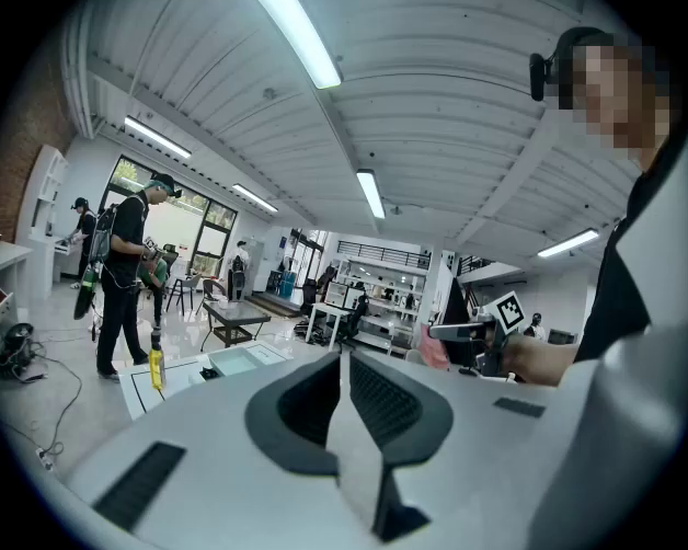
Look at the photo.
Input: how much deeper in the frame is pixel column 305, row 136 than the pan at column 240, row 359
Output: By about 1.13 m.
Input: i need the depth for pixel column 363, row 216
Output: Maybe 3.72 m.
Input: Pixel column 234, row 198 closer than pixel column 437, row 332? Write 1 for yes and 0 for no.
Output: 0
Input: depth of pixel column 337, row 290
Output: Its depth is about 3.16 m.
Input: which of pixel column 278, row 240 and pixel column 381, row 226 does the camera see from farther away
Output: That would be pixel column 278, row 240.
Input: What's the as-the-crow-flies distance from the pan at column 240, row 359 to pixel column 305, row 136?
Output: approx 2.35 m
